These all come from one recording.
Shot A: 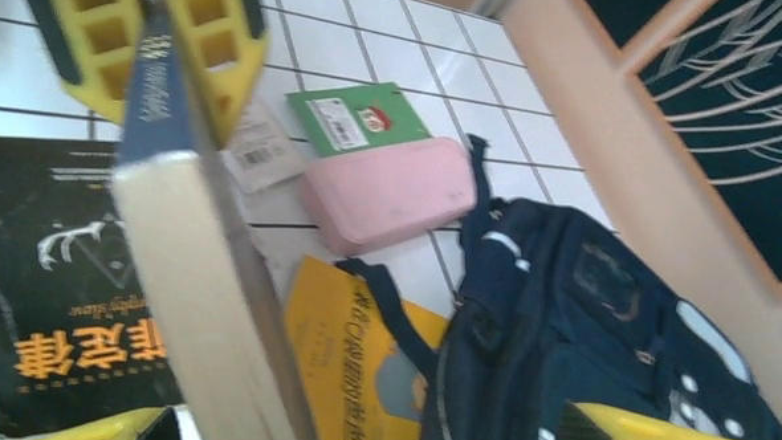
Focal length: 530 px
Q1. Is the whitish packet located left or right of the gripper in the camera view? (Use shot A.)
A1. left

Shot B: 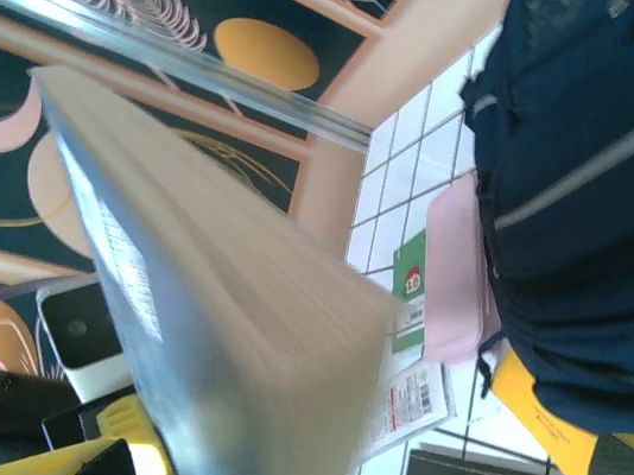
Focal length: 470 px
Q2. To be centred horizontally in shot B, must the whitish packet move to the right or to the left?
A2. left

